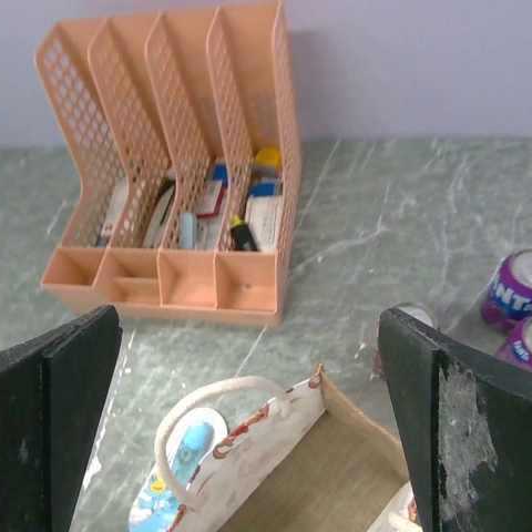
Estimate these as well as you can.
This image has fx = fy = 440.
- gripper has to go right for the bag at (290, 477)?
- Yes
- Let me know the depth of the bag at (290, 477).
- ~49.5 centimetres
